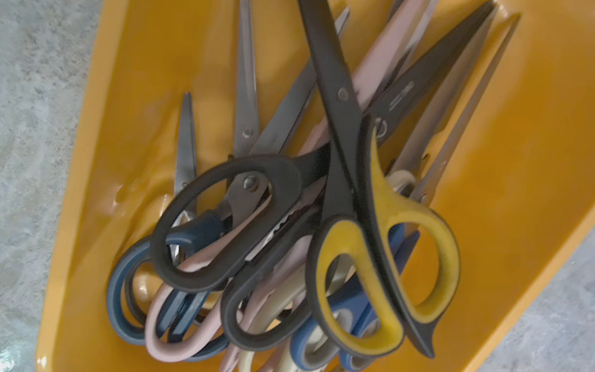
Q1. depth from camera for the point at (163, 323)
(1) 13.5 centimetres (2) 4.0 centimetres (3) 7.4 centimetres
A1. 1

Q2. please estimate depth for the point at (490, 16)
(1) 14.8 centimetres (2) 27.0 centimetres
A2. 1

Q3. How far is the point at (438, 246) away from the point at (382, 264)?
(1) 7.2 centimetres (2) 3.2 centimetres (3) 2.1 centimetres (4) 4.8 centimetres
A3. 2

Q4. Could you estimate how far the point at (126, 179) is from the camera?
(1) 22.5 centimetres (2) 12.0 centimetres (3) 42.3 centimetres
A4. 2

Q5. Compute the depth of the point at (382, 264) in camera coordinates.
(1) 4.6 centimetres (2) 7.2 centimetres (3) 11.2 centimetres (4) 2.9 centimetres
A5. 3

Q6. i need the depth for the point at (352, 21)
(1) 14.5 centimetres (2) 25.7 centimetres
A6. 1

